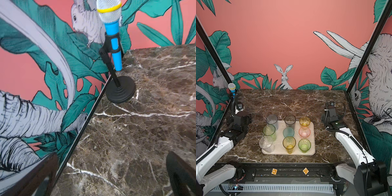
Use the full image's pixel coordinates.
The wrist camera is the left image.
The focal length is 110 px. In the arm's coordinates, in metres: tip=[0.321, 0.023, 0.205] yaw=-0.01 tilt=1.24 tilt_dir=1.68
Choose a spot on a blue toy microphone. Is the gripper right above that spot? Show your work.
Blue toy microphone: pixel (112, 42)
Spot straight below the gripper: (142, 184)
Error right in the image ≈ 0.001 m
Error up in the image ≈ 0.238 m
Image right, in the arm's axes = (cos(yaw), sin(yaw)) = (cos(-0.01), sin(-0.01)) = (1.000, -0.010)
Image up, in the arm's axes = (-sin(yaw), cos(yaw)) = (0.010, 1.000)
Move = error right × image right + error up × image up = 0.001 × (1.000, -0.010) + 0.238 × (0.010, 1.000) = (0.003, 0.238) m
Target = tip + move = (0.321, 0.023) + (0.003, 0.238) = (0.324, 0.261) m
Length of the move = √(0.003² + 0.238²) = 0.238 m
Lined up (within 0.02 m)? 0.238 ≥ 0.02, so no
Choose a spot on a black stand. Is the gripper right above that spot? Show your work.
Black stand: pixel (120, 90)
Spot straight below the gripper: (142, 184)
Error right in the image ≈ -0.025 m
Error up in the image ≈ 0.240 m
Image right, in the arm's axes = (cos(yaw), sin(yaw)) = (cos(-0.01), sin(-0.01)) = (1.000, -0.010)
Image up, in the arm's axes = (-sin(yaw), cos(yaw)) = (0.010, 1.000)
Move = error right × image right + error up × image up = -0.025 × (1.000, -0.010) + 0.240 × (0.010, 1.000) = (-0.023, 0.240) m
Target = tip + move = (0.321, 0.023) + (-0.023, 0.240) = (0.298, 0.263) m
Length of the move = √((-0.023)² + 0.240²) = 0.241 m
Lined up (within 0.02 m)? 0.241 ≥ 0.02, so no
